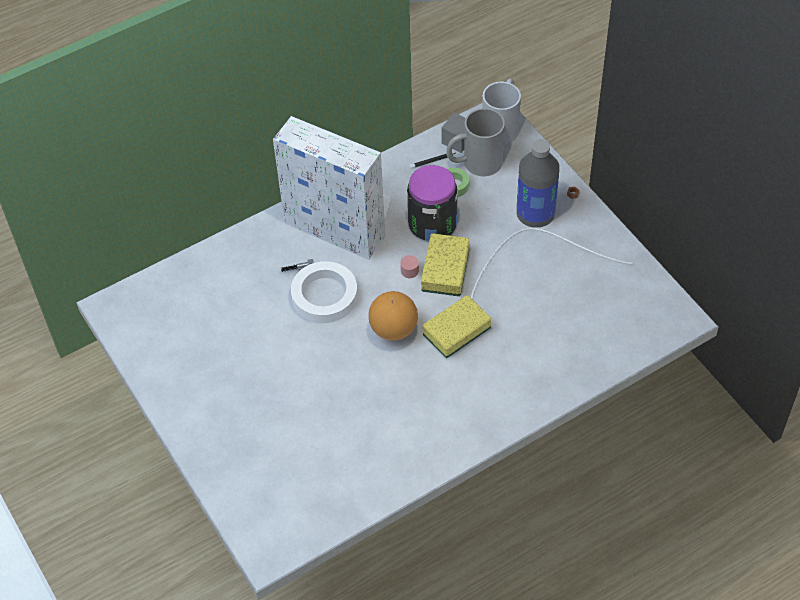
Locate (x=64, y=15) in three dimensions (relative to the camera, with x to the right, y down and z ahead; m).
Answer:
(-0.855, -0.725, 3.813)

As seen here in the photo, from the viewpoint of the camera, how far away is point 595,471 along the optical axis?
3018 millimetres

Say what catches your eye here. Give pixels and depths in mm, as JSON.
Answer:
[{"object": "sponge", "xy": [456, 326], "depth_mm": 2457}]

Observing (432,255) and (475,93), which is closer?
(432,255)

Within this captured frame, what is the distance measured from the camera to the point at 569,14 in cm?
377.0

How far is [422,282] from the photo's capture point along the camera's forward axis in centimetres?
251.2

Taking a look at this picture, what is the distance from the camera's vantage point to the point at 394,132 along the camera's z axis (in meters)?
3.293

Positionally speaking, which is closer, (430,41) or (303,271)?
(303,271)

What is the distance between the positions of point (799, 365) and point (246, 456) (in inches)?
43.24

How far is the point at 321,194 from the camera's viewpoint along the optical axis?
2496mm

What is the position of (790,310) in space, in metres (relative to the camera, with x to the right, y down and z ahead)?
(0.718, 0.019, 2.750)

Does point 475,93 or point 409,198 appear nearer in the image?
point 409,198

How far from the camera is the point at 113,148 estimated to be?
2.838 m

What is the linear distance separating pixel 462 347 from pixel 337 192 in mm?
328

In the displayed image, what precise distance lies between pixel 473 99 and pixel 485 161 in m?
0.996

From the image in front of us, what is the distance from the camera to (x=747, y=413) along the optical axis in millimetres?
3084

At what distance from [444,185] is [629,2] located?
0.543 meters

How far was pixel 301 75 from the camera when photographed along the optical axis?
2988 mm
